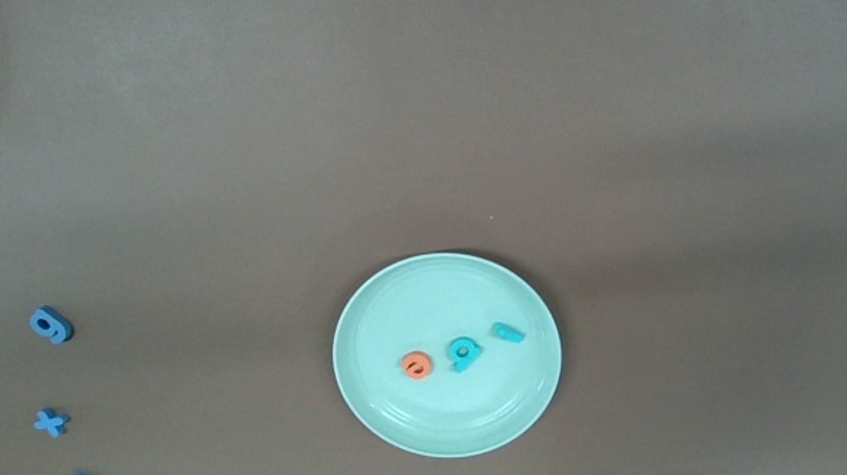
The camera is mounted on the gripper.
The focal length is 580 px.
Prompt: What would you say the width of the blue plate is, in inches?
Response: 7.8

